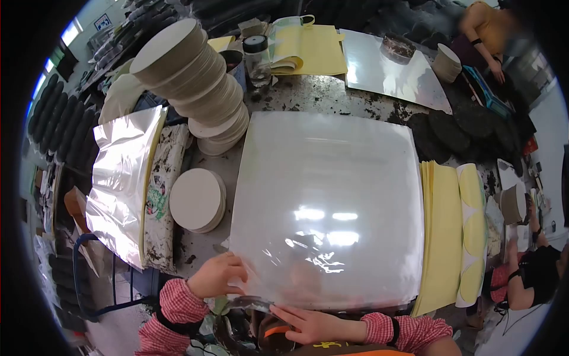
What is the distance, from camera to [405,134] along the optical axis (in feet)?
1.56

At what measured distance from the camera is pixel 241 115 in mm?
454

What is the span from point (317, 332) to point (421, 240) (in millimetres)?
354

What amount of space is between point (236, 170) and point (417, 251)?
1.785 feet

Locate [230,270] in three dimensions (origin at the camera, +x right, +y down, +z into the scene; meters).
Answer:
(-0.133, 0.169, 0.318)

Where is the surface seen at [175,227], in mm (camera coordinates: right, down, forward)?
(-355, 120, 435)

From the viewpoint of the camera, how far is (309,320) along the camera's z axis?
10.70 inches

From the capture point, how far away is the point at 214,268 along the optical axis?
30.5 cm

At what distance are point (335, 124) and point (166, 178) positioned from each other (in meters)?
0.50

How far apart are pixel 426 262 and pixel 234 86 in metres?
0.70

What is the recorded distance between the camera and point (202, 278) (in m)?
0.28

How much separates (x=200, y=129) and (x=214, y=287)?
0.36 m

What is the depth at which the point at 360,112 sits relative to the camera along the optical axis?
53.4 cm

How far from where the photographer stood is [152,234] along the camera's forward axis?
1.222ft

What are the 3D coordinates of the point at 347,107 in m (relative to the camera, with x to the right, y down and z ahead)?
(0.160, -0.254, 0.538)

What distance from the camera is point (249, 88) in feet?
1.85

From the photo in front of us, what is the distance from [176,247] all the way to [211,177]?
248 mm

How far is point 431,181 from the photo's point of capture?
17.34 inches
